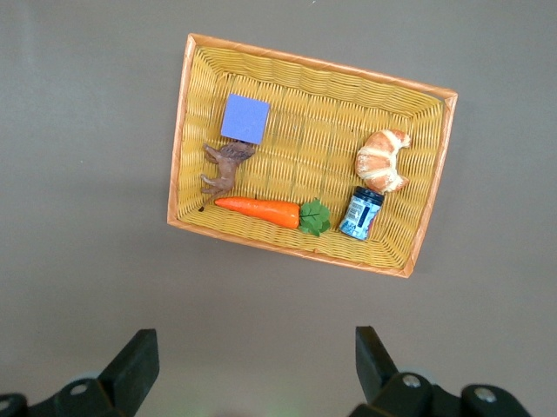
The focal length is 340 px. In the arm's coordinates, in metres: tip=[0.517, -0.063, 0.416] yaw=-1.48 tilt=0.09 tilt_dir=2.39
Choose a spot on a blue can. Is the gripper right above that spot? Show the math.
Blue can: pixel (366, 201)
Spot straight below the gripper: (286, 205)
Offset right in the picture ~ 0.124 m
Offset up in the picture ~ 0.007 m
Picture right, in the arm's axes = (cos(yaw), sin(yaw)) = (cos(-1.48), sin(-1.48)) = (0.091, -0.996)
Picture up, in the arm's axes = (-sin(yaw), cos(yaw)) = (0.996, 0.091)
Move = offset right * picture right + offset up * picture up = 0.124 * (0.091, -0.996) + 0.007 * (0.996, 0.091) = (0.018, -0.123) m
Goal = tip + move = (0.517, -0.063) + (0.018, -0.123) = (0.535, -0.186) m
Distance to move = sqrt(0.018**2 + (-0.123)**2) = 0.124 m
Lined up (within 0.02 m)? 0.124 >= 0.02, so no
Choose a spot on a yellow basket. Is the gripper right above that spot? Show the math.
Yellow basket: pixel (327, 106)
Spot straight below the gripper: (286, 205)
Offset right in the picture ~ 0.066 m
Offset up in the picture ~ 0.156 m
Picture right, in the arm's axes = (cos(yaw), sin(yaw)) = (cos(-1.48), sin(-1.48)) = (0.091, -0.996)
Picture up, in the arm's axes = (-sin(yaw), cos(yaw)) = (0.996, 0.091)
Move = offset right * picture right + offset up * picture up = 0.066 * (0.091, -0.996) + 0.156 * (0.996, 0.091) = (0.161, -0.052) m
Goal = tip + move = (0.517, -0.063) + (0.161, -0.052) = (0.678, -0.115) m
Distance to move = sqrt(0.161**2 + (-0.052)**2) = 0.169 m
Lined up (within 0.02 m)? 0.169 >= 0.02, so no
